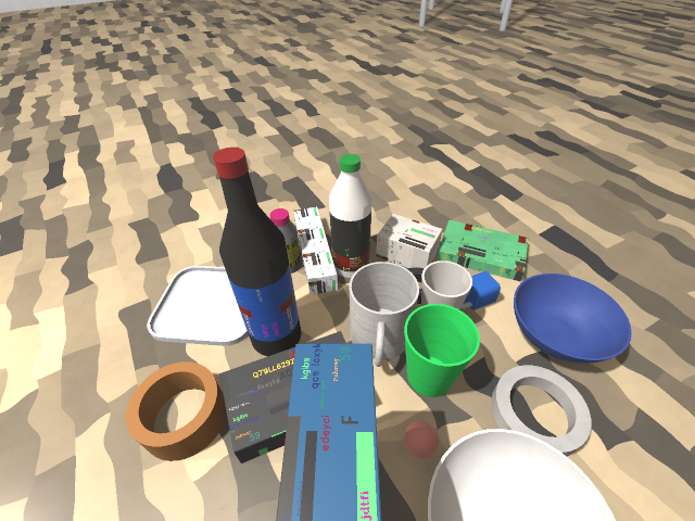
Prompt: What's the camera depth reading for the cup located at 445,283?
Response: Somewhere near 55.8 centimeters.

Prompt: What's the camera depth reading for the box located at 407,242?
Response: Somewhere near 63.0 centimeters.

Prompt: What's the camera depth reading for the spot at 61,207?
Response: Somewhere near 80.7 centimeters.

Prompt: What's the camera depth reading for the tray located at 198,309?
Response: Somewhere near 60.0 centimeters.

